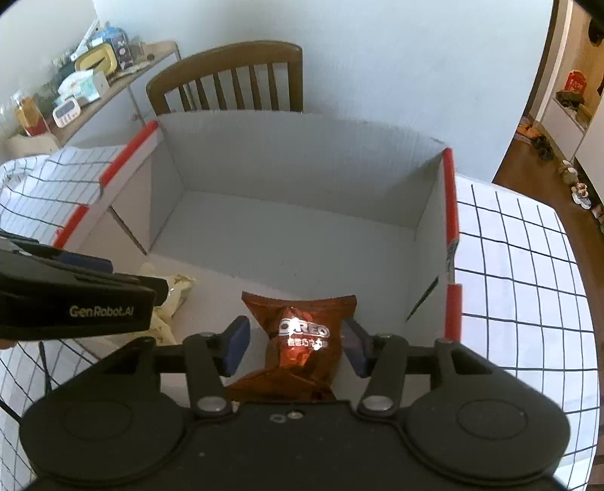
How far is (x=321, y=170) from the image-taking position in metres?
0.24

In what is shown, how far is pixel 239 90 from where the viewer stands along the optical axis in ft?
2.44

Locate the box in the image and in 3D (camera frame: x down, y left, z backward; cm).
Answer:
[302,158], at (-8.8, -0.6, -24.1)

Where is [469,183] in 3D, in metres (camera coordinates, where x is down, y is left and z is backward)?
(-0.096, -0.226, -0.306)

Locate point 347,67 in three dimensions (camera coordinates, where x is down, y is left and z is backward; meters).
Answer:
(-0.630, -0.173, -0.770)

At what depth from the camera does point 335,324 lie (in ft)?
0.63

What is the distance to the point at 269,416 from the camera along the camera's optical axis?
5.4cm

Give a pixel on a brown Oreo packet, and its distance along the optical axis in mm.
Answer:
(302, 336), 174 mm

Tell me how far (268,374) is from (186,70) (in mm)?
799

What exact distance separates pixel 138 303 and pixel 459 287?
0.15m

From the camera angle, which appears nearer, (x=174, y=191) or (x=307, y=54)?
(x=174, y=191)

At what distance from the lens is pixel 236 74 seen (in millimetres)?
700

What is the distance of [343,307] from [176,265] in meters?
0.17

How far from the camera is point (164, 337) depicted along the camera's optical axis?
20.5 centimetres

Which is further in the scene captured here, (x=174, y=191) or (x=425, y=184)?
(x=174, y=191)

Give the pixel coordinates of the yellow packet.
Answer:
[170,299]

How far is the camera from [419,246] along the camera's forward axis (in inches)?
9.23

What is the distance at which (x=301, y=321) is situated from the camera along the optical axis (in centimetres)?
18.1

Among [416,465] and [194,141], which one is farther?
[194,141]

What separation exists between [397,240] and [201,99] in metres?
0.75
